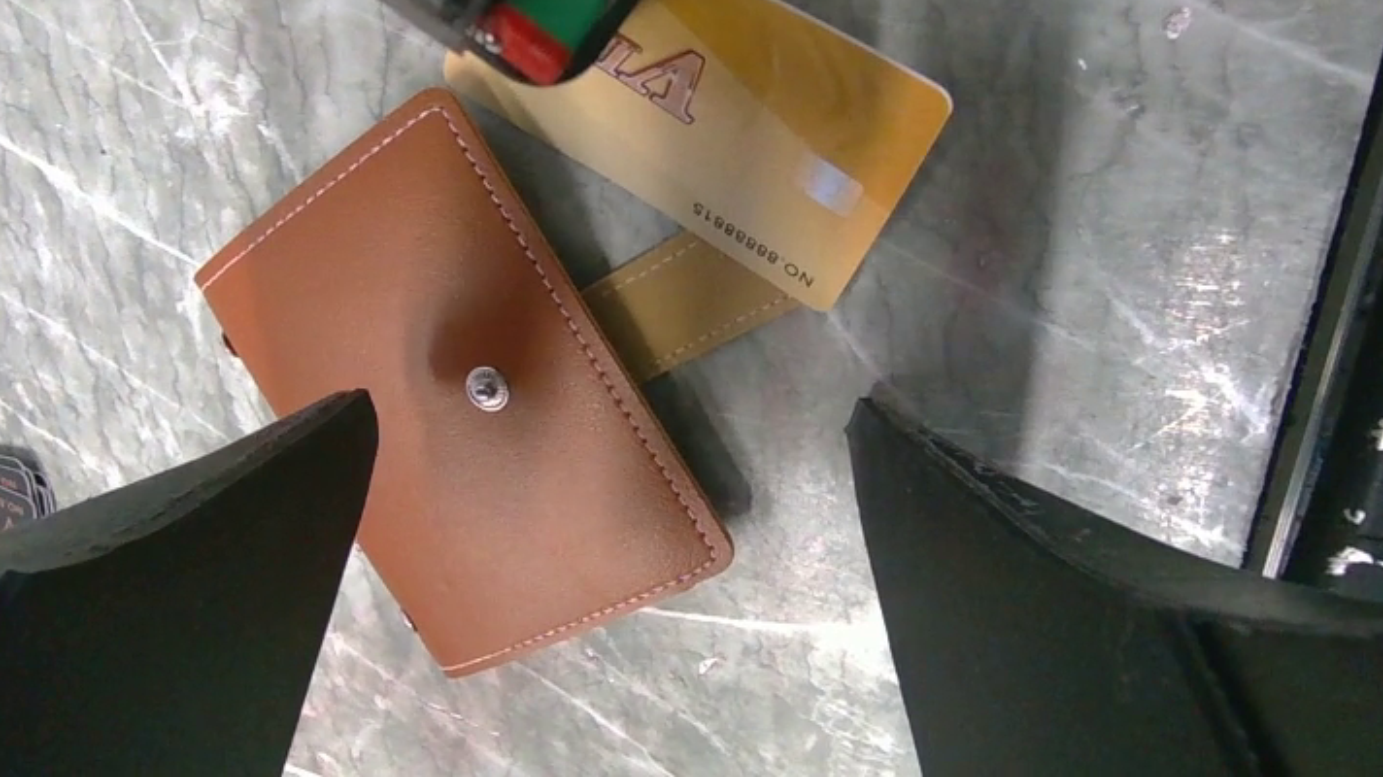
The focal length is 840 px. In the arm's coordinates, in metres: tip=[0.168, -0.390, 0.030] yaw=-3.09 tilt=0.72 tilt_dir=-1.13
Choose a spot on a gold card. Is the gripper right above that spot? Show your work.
Gold card: pixel (758, 136)
Spot straight below the gripper: (617, 407)
Offset right in the picture ≈ 0.024 m
Offset up in the picture ≈ 0.048 m
Picture right, in the arm's axes = (cos(yaw), sin(yaw)) = (cos(-3.09), sin(-3.09)) = (-0.999, -0.052)
Picture up, in the arm's axes = (-sin(yaw), cos(yaw)) = (0.052, -0.999)
Move = offset right × picture right + offset up × picture up = 0.024 × (-0.999, -0.052) + 0.048 × (0.052, -0.999) = (-0.021, -0.049) m
Goal = tip + move = (0.168, -0.390) + (-0.021, -0.049) = (0.147, -0.439) m
Distance to move = √((-0.021)² + (-0.049)²) = 0.053 m
Lined up (within 0.02 m)? 0.053 ≥ 0.02, so no
